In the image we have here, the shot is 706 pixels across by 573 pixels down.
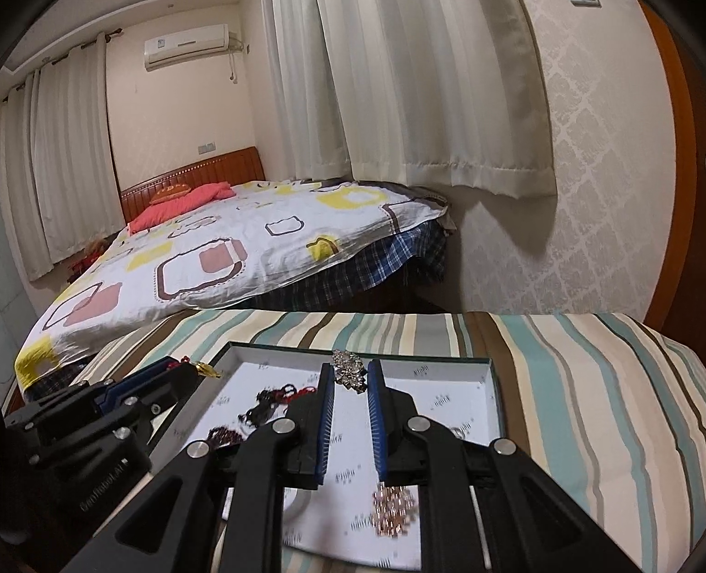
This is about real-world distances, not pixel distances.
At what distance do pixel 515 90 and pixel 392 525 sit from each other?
0.797m

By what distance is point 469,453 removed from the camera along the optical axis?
0.062 meters

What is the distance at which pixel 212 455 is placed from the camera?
2.26 inches

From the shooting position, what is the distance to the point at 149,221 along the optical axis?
64.95 inches

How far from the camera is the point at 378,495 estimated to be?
18.1 cm

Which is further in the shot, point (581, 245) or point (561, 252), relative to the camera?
point (561, 252)

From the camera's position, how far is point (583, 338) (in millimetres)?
303

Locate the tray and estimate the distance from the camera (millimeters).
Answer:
(425, 362), 284 millimeters

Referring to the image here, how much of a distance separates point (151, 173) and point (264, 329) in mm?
2528

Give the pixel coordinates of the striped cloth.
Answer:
[585, 378]

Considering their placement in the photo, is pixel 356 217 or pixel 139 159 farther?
pixel 139 159

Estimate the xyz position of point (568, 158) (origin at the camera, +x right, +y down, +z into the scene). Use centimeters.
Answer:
(53.3, -32.9, 48.7)

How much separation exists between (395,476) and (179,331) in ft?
1.728

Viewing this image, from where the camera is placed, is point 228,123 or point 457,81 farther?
point 228,123

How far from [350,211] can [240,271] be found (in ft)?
1.269

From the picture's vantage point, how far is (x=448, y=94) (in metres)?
0.644

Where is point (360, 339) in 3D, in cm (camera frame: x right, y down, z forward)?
(1.0, 7.0, 36.5)

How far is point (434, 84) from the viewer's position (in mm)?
657

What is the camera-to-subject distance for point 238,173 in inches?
93.23
